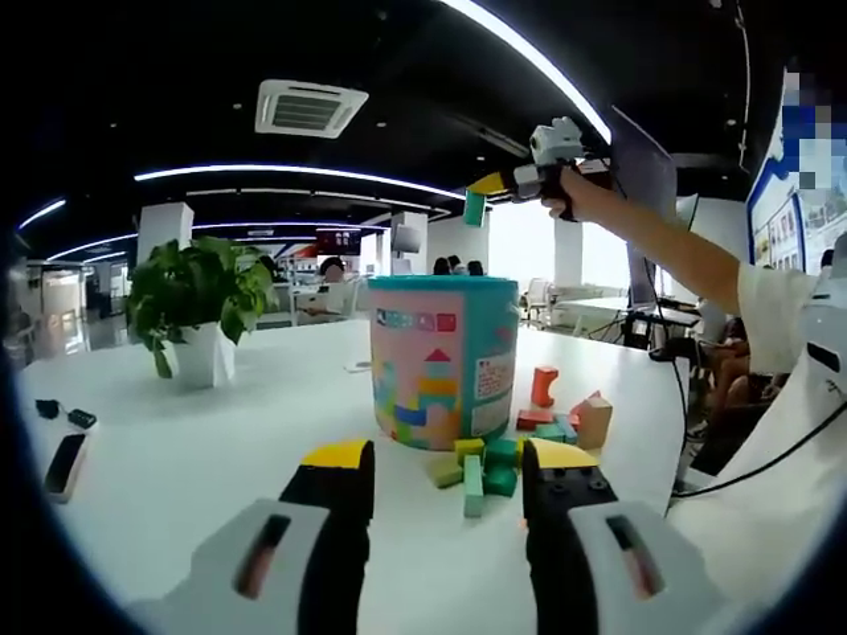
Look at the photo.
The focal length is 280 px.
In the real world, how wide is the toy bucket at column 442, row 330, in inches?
About 7 inches.
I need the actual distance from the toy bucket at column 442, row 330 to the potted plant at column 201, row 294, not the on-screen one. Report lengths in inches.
About 16 inches.
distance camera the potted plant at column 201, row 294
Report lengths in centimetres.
About 34 centimetres.
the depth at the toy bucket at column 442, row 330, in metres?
About 0.28 metres.
